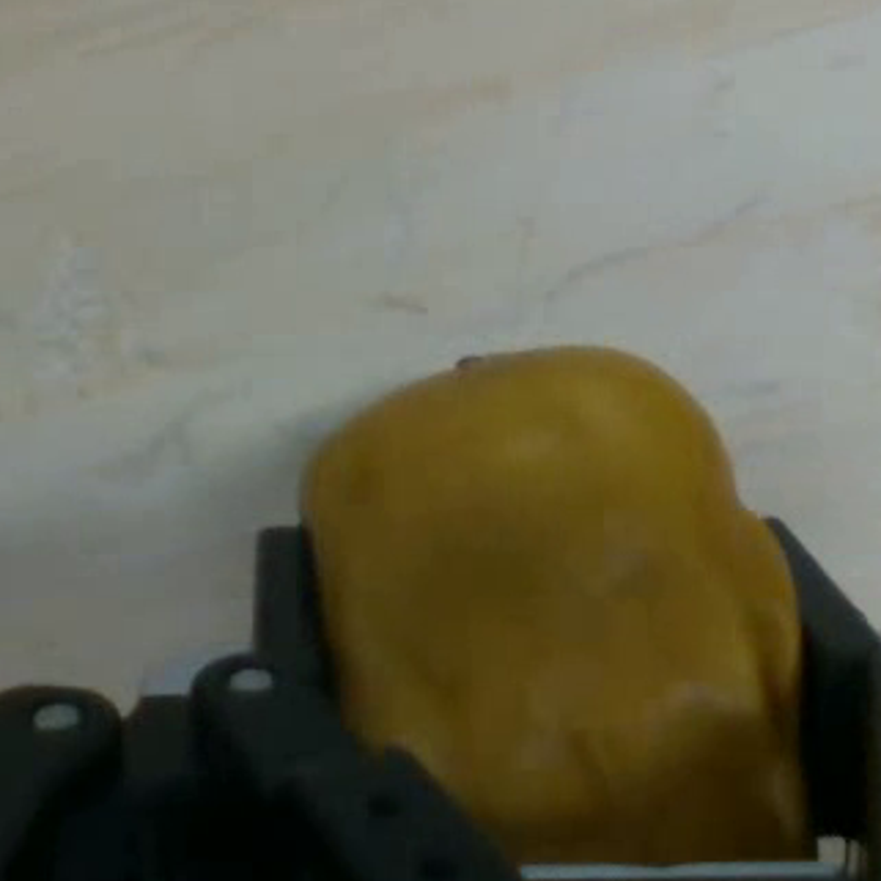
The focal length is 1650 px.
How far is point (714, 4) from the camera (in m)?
0.213
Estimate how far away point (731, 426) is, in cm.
20.3
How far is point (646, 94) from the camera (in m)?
0.212
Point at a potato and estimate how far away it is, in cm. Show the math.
Location: (553, 618)
Edges: (326, 624), (794, 595)
Apparent size = sqrt((794 - 326)**2 + (624 - 595)**2) = 469 px
Real size ~ 4.5 cm
Depth = focal length * real size / apparent size = 1650 * 4.5 / 469 = 15.8 cm
